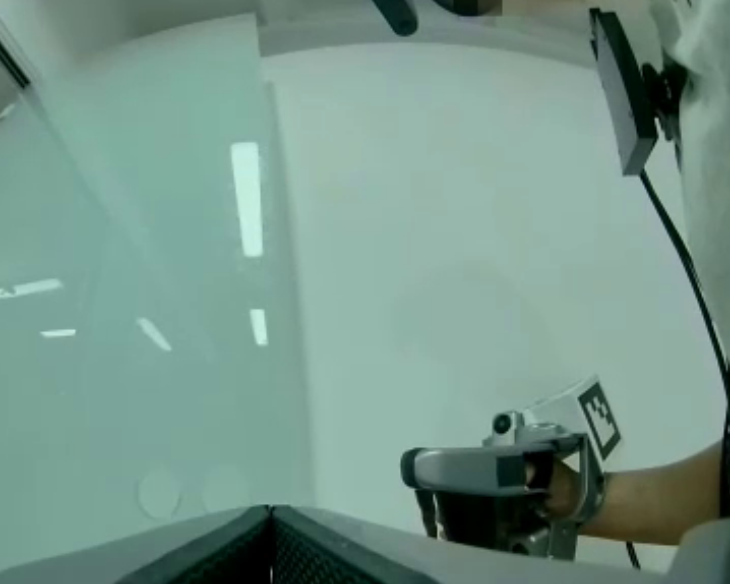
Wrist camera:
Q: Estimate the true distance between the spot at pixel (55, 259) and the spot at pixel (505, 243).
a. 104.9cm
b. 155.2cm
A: a
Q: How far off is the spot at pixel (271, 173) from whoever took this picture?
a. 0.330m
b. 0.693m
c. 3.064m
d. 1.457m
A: b
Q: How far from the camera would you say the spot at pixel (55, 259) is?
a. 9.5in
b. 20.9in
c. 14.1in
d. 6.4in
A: b
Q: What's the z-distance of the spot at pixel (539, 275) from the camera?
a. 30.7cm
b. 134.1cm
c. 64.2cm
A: c
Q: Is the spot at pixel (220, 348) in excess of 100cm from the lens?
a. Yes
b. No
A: b
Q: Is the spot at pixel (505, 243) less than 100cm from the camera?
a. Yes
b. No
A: a
